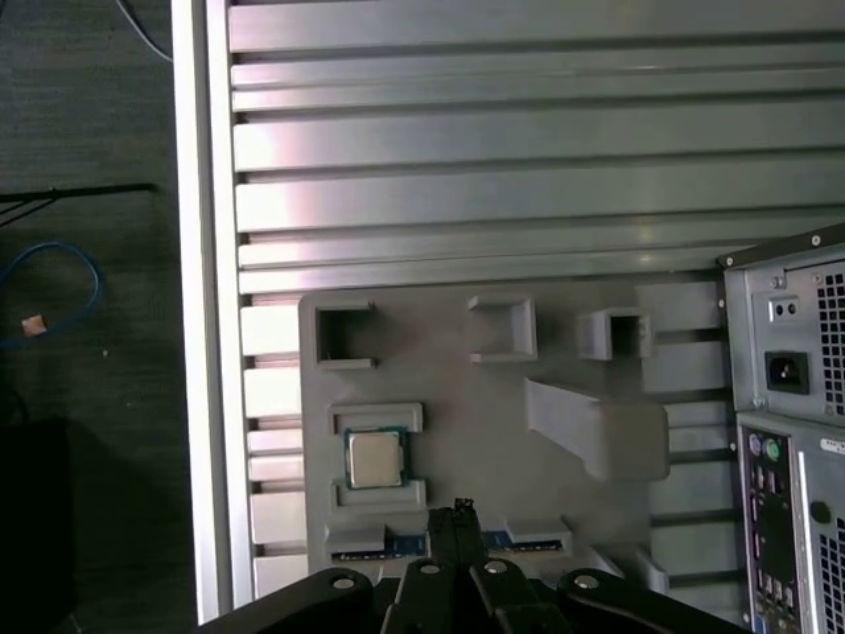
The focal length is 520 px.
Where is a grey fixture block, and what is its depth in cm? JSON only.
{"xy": [621, 436], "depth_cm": 19.2}
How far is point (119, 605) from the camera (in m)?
1.15
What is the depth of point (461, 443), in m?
0.33
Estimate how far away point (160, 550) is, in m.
1.15
